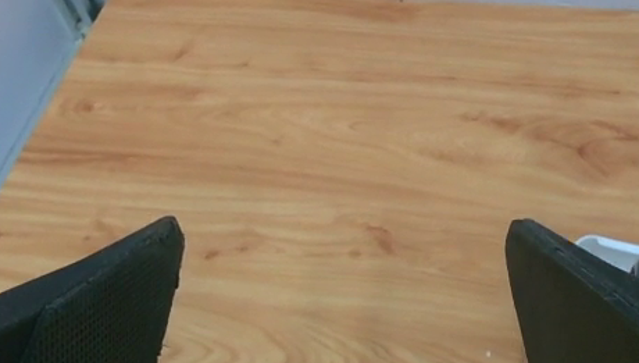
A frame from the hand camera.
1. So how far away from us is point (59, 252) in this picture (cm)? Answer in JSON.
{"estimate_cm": 42.3}
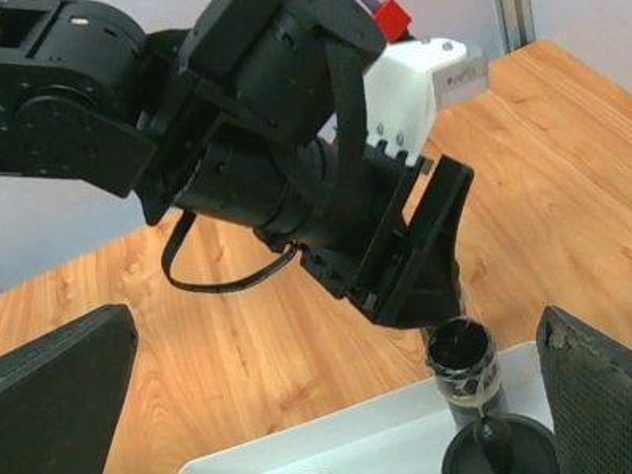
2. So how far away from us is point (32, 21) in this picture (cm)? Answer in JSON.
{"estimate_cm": 30.0}
